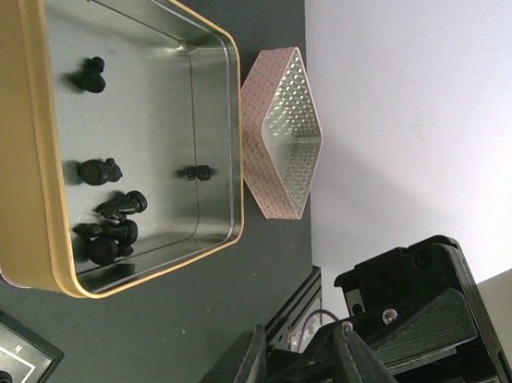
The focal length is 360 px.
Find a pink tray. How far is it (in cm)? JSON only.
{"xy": [282, 138], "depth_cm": 58.0}
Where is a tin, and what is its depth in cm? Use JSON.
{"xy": [32, 185], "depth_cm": 17.6}
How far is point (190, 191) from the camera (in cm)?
34.9
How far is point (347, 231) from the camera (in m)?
0.76
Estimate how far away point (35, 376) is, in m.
0.20
